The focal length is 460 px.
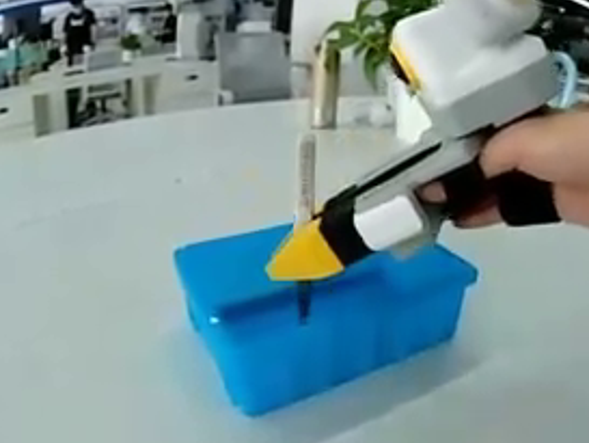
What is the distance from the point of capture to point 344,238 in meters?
0.230

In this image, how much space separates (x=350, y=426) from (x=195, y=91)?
2645 mm

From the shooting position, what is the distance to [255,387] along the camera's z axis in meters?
0.225

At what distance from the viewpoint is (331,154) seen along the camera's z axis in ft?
2.404

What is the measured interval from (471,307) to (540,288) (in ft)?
0.259

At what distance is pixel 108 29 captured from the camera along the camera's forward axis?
455.2cm

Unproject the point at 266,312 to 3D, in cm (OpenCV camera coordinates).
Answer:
(-2.1, 6.5, 32.6)

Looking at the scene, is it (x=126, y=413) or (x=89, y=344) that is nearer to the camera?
(x=126, y=413)

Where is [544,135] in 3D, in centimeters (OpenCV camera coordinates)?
(11.1, -4.2, 18.2)

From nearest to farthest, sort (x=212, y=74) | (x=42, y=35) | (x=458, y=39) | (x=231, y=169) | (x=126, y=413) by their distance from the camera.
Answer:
1. (x=458, y=39)
2. (x=126, y=413)
3. (x=231, y=169)
4. (x=212, y=74)
5. (x=42, y=35)

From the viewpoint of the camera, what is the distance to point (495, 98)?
18.5 cm

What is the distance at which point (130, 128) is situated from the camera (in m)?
0.965

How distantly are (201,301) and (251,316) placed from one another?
79 millimetres

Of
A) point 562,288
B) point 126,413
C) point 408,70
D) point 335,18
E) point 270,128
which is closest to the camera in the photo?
point 408,70

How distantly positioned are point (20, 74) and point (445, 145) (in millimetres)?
5325

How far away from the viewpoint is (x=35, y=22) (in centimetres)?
411.1

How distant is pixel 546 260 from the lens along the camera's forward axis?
15.53 inches

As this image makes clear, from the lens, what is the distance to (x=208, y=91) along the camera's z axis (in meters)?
2.629

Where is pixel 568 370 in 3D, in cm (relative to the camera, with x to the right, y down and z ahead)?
(17.8, 9.8, 24.9)

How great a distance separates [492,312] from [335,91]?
2.230 feet

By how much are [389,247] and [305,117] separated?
844 millimetres

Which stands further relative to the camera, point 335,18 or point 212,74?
point 335,18

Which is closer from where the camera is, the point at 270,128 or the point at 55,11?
the point at 270,128
